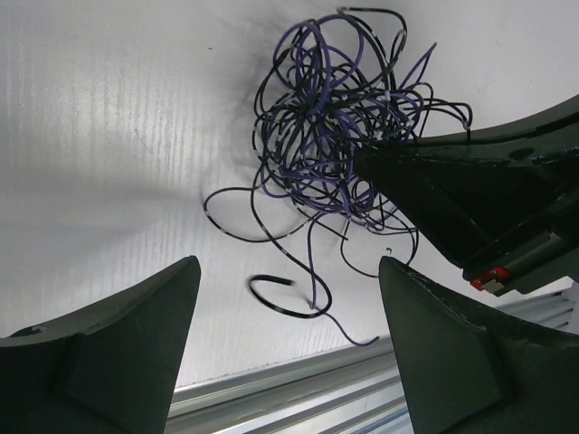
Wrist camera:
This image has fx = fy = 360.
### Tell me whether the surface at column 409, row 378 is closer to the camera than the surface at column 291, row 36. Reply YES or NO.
YES

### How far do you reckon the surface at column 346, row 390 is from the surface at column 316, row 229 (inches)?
6.4

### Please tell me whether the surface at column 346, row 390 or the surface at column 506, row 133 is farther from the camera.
surface at column 346, row 390

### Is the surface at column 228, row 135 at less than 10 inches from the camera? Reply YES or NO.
YES

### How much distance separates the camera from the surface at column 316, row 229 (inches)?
8.9

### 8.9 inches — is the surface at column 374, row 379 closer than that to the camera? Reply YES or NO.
NO

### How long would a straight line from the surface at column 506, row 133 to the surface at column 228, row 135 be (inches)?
5.2

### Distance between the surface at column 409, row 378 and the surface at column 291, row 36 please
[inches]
6.5

